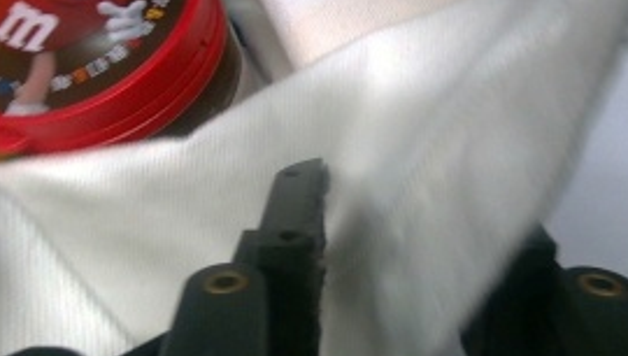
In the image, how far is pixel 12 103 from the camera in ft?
0.34

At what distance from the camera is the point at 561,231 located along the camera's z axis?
0.483ft

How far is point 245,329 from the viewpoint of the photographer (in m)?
0.06

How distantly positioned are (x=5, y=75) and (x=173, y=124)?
0.04 metres

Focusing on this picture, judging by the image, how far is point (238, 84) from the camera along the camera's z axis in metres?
0.12

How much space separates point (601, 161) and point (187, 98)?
0.412 feet

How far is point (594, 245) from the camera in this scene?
143 mm

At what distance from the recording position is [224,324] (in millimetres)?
62

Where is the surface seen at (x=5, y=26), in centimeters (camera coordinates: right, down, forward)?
(-6.7, -3.3, 11.2)

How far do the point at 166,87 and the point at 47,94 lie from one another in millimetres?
23

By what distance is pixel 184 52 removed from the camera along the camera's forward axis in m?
0.11

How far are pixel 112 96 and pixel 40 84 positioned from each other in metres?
0.02

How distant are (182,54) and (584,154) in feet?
0.41

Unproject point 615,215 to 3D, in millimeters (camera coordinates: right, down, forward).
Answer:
(90, 11, 146)

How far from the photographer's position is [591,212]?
148mm

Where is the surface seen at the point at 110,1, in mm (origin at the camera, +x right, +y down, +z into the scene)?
(-44, -38, 110)

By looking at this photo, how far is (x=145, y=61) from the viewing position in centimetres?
10.4
